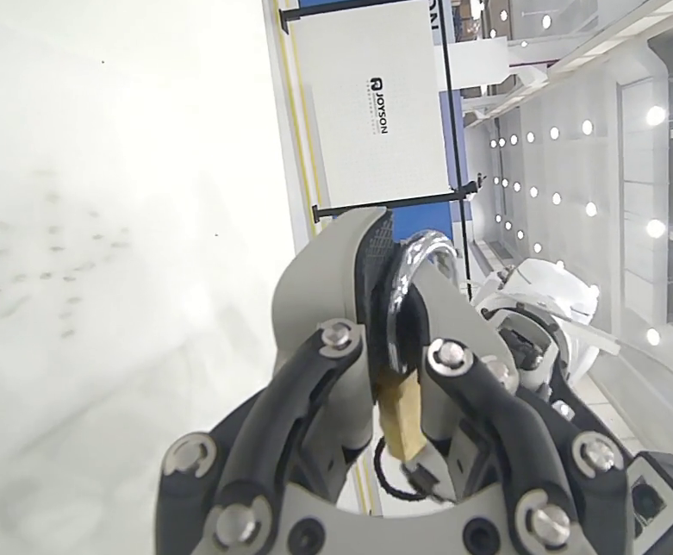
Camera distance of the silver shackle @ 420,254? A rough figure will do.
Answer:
12 cm
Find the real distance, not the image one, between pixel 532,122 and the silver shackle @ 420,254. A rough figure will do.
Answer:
823 cm
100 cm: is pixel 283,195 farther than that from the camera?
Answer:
no
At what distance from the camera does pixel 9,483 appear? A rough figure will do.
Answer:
21 cm
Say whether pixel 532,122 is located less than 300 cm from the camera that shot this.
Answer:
no
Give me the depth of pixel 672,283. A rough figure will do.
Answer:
502 cm
